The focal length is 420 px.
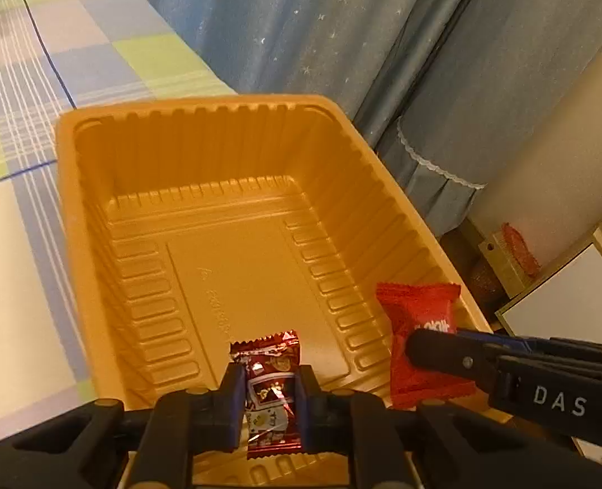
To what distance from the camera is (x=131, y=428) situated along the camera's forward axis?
0.276 ft

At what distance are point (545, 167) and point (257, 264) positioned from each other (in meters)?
1.333

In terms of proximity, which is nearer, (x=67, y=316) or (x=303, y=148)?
(x=67, y=316)

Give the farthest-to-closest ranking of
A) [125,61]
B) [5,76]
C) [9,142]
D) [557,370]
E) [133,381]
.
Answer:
1. [125,61]
2. [5,76]
3. [9,142]
4. [133,381]
5. [557,370]

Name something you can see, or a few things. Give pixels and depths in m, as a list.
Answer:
- red snack packet (414, 312): 0.208 m
- shiny dark red candy (269, 366): 0.138 m
- orange plastic tray (76, 209): 0.190 m

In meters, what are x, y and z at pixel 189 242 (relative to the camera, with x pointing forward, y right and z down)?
(0.278, -0.076, -0.002)

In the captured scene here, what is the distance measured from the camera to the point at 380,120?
1.287m

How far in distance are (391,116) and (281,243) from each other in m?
1.092

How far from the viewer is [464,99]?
1032mm

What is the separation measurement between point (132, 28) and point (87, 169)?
0.299 m

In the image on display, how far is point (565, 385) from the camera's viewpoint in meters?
0.111

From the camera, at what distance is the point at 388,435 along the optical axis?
78 millimetres

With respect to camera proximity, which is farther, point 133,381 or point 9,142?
point 9,142

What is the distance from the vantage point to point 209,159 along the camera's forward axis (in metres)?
0.303

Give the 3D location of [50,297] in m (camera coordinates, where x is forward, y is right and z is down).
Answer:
(0.221, -0.153, 0.031)

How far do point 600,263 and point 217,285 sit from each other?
1.141 meters

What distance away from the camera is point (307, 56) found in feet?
3.693

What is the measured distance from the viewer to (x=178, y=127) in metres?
0.272
